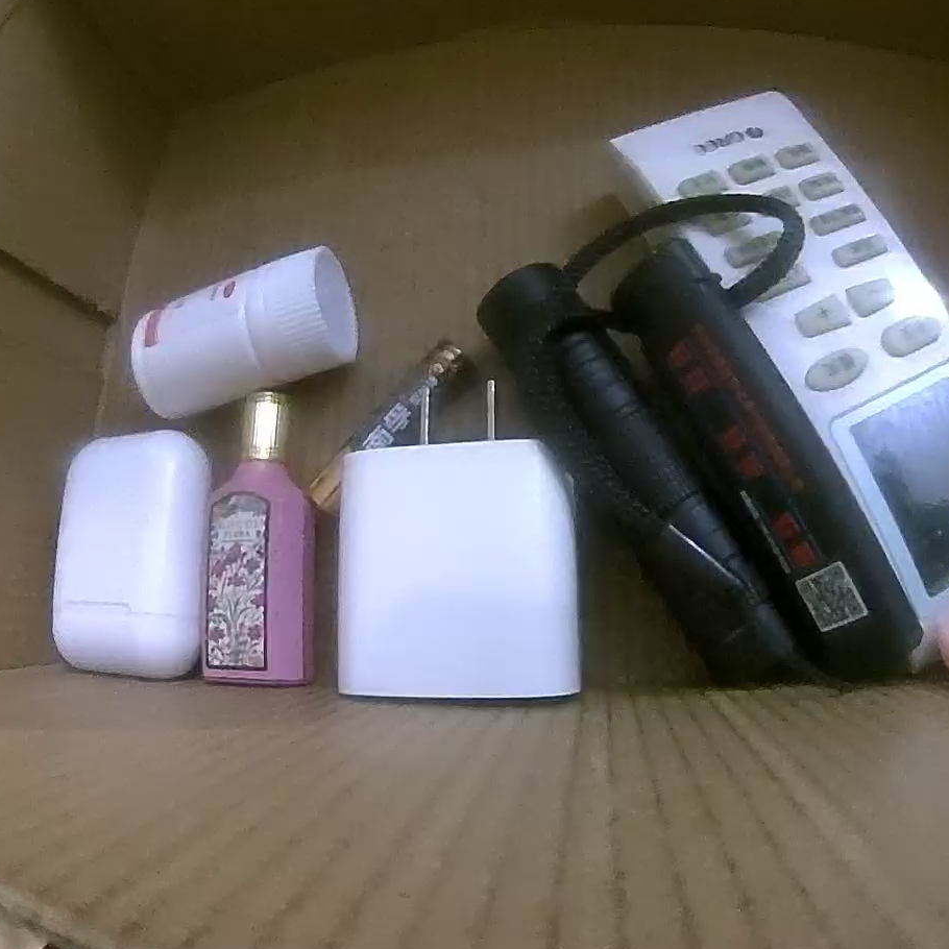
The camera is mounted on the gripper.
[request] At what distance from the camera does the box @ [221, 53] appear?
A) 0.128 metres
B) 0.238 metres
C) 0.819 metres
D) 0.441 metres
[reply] A
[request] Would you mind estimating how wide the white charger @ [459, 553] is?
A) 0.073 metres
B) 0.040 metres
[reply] B
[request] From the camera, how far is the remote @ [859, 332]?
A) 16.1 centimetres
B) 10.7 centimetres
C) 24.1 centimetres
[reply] B
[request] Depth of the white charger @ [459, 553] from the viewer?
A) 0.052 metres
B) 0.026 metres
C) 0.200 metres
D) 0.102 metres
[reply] D
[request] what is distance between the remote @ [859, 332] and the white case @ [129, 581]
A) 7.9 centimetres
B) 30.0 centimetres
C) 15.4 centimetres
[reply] C
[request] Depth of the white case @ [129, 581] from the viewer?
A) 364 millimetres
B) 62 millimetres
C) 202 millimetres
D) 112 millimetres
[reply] D
